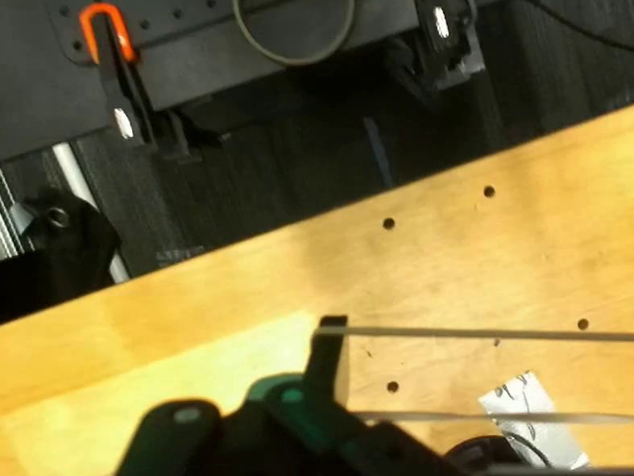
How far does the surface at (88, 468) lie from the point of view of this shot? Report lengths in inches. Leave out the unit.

20.0

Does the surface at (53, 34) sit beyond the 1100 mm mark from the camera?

no

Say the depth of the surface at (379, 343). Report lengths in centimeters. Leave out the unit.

46.8

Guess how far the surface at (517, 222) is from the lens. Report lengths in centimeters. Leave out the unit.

44.2

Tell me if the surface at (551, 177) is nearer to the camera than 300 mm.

no

